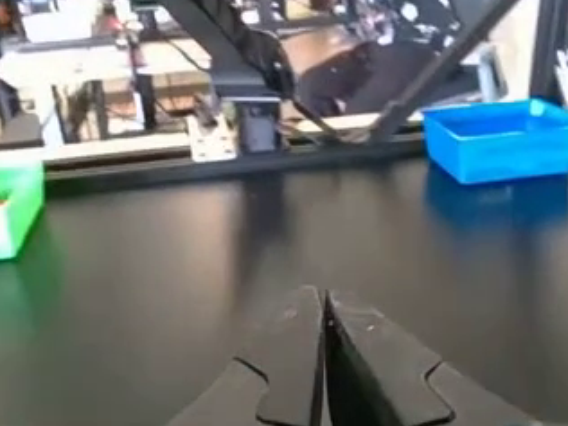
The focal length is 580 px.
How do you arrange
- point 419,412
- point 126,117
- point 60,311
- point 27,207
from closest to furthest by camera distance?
point 419,412
point 60,311
point 27,207
point 126,117

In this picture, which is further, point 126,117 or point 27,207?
point 126,117

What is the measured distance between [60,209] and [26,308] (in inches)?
7.27

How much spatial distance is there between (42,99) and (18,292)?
1.293 m

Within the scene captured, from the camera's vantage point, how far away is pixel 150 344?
0.403 m

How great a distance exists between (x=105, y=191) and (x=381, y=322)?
0.608 m

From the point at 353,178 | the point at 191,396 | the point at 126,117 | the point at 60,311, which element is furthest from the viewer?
the point at 126,117

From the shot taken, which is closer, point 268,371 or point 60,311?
point 268,371

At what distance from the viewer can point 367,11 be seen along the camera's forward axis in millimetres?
1947

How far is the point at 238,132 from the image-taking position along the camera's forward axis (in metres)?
0.701

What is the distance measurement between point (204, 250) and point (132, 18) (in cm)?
137.1

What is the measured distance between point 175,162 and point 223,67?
13.4 centimetres

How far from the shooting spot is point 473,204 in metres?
0.577

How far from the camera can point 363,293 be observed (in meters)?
0.446

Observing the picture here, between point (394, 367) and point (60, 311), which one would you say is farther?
point (60, 311)

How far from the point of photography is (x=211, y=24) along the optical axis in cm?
52.5

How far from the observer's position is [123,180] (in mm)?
665

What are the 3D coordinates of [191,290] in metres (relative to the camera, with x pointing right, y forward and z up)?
(-0.074, 0.464, -0.062)

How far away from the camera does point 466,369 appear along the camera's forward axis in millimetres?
365

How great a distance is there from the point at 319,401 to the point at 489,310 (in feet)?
1.264

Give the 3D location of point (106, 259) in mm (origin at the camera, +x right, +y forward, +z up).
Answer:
(-157, 513, -41)

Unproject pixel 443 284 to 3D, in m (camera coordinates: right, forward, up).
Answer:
(0.122, 0.452, -0.055)

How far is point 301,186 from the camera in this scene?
636mm
